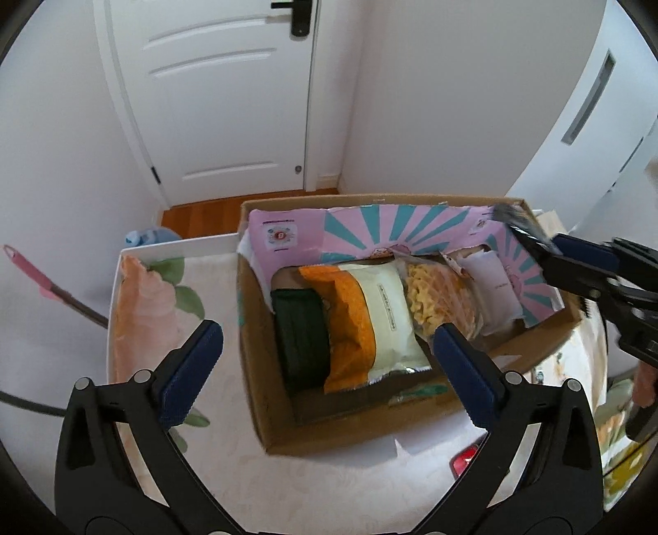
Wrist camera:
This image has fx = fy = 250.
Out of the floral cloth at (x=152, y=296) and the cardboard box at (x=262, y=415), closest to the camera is the cardboard box.
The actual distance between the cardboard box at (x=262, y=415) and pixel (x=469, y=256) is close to 0.272 meters.
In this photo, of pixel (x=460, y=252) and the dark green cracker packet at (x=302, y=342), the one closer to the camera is the dark green cracker packet at (x=302, y=342).
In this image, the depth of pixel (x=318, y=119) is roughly 0.974 meters.
